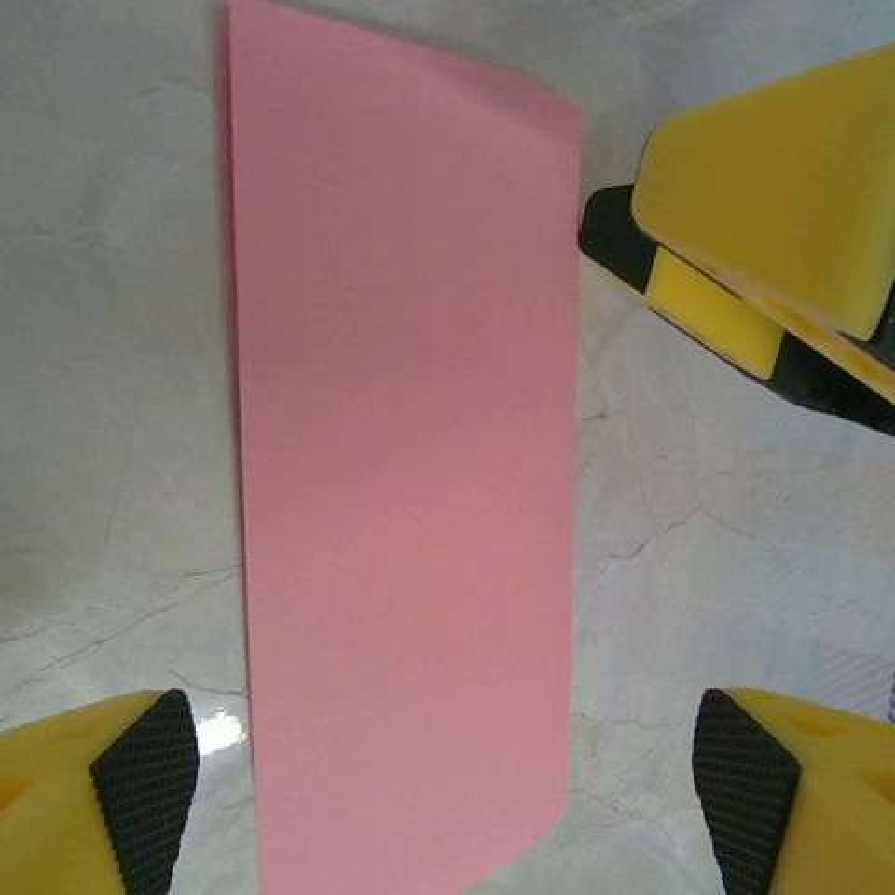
Q1. What left-right and up-down translation of the end effector aligns it with the pink paper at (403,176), leaving depth alone?
A1. left by 0.007 m, up by 0.057 m

Q2. How far in front of the tool tip does the pink paper sit along the gripper's pointing direction, ignoring sideways offset?
A2. 0.092 m

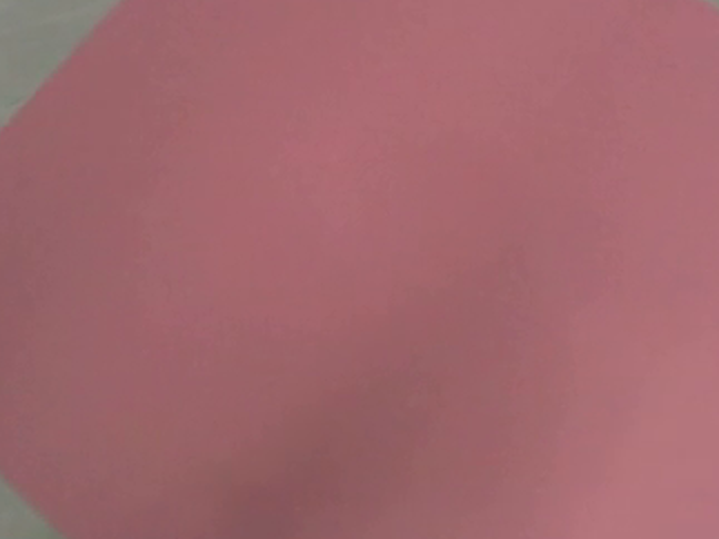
Q3. How far in front of the tool tip does the pink paper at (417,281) sit along the gripper's pointing direction, ignoring sideways offset?
A3. 0.102 m

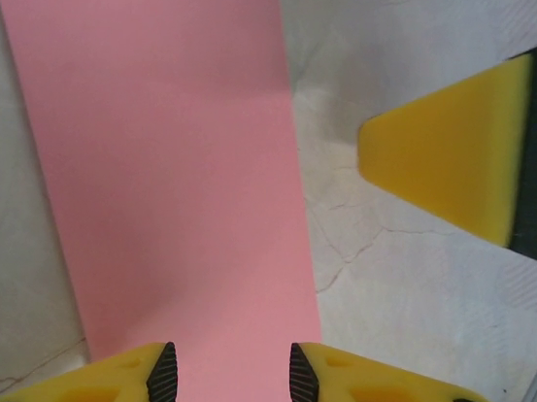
Q4. How far in front of the tool tip does the pink paper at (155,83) sit along the gripper's pointing direction, ignoring sideways offset?
A4. 0.047 m

